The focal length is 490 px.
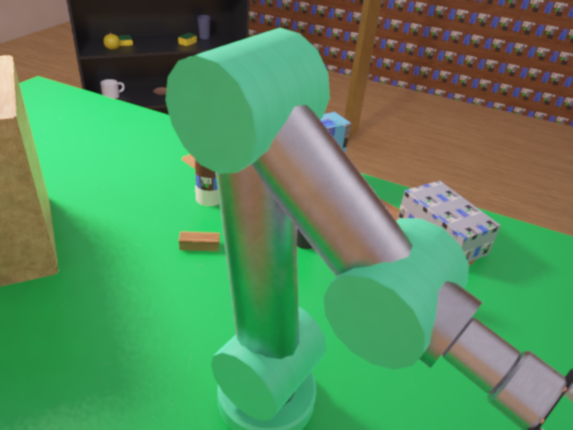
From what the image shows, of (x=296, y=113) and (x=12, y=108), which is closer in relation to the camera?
(x=296, y=113)

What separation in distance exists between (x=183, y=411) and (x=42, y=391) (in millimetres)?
203

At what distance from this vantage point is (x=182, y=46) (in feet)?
8.809

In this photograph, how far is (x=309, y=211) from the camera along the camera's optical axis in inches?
17.76

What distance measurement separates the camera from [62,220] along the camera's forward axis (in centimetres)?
99.7

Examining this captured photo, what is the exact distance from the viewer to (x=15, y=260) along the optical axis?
2.715 feet

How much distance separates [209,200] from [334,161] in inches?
25.77

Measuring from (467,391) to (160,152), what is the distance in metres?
0.880

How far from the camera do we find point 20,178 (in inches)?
29.53

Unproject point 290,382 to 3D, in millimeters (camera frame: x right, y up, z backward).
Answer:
(5, -209, -610)

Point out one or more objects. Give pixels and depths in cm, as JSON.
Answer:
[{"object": "box", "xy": [451, 217], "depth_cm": 97.9}, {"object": "block", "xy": [199, 241], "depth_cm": 94.3}]

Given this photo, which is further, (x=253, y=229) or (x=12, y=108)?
(x=12, y=108)

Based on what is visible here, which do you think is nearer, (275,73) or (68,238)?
(275,73)

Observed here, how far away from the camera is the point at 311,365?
64.6cm

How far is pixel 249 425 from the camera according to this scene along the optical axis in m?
0.643

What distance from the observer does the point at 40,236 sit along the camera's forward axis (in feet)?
2.694

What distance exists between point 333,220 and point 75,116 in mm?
1141

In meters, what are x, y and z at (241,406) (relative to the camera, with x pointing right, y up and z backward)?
(-0.059, -0.251, -0.645)
